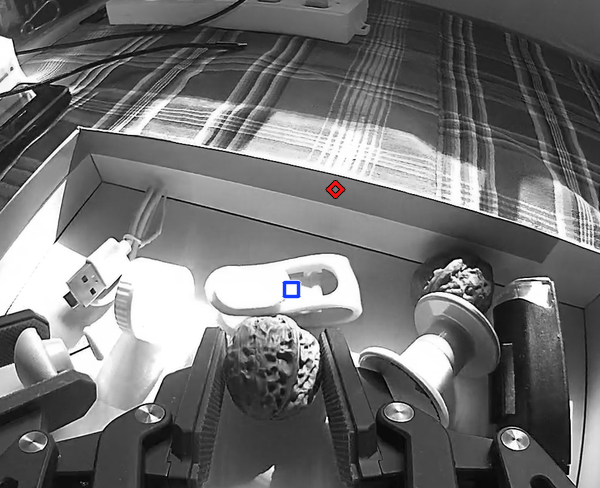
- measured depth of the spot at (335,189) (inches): 5.3
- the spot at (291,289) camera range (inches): 4.8
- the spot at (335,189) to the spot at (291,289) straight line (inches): 1.5
